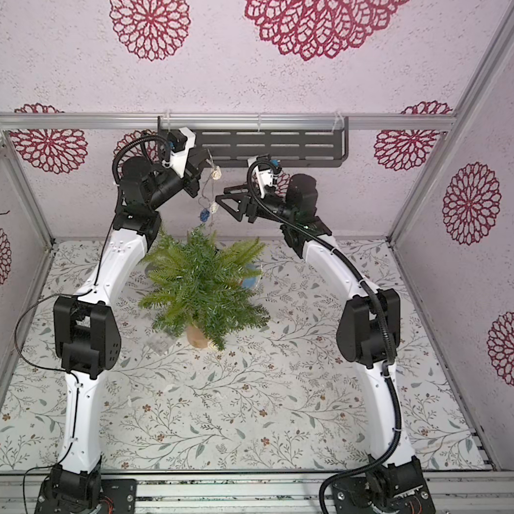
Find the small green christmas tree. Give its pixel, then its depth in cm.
(200, 290), 75.1 cm
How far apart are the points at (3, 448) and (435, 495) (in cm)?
94.8
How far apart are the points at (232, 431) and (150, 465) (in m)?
0.197
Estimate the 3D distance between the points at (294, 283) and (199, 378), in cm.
41.7
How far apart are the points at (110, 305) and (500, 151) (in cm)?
93.0
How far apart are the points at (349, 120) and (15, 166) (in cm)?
90.8
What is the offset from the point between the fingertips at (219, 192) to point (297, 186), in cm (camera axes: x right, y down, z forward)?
15.7, 1.4, -12.0
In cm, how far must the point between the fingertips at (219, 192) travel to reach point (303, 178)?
20.3
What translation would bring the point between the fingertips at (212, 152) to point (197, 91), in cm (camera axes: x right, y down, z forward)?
-3.5, -18.5, 10.1
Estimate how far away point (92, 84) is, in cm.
88.7
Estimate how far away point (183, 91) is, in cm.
90.6
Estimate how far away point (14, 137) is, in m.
0.991
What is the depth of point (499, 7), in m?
0.773
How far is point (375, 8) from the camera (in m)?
0.773
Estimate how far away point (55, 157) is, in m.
1.041
